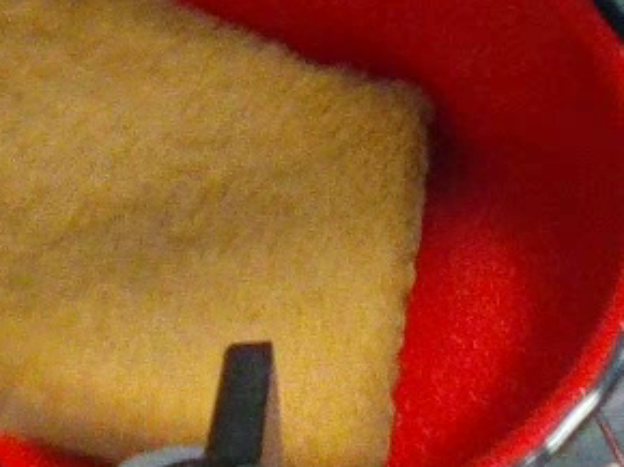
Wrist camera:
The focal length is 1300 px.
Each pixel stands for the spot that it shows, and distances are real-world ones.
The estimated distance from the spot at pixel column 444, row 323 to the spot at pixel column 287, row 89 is 0.07 m.
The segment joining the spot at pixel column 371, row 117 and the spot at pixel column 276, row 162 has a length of 0.03 m.
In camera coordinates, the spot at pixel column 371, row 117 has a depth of 0.32 m.
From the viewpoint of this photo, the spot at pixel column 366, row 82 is 0.33 m away.
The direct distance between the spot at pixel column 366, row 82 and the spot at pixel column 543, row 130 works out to 0.05 m.
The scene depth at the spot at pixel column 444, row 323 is 0.33 m.
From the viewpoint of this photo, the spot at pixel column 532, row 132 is 0.32 m away.
